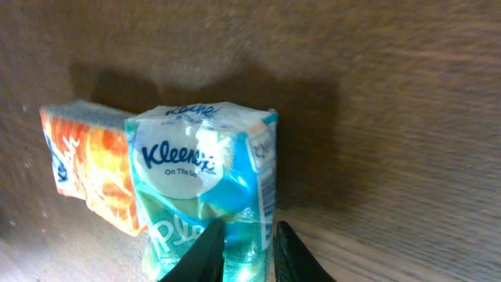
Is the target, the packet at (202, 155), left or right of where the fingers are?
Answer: Left.
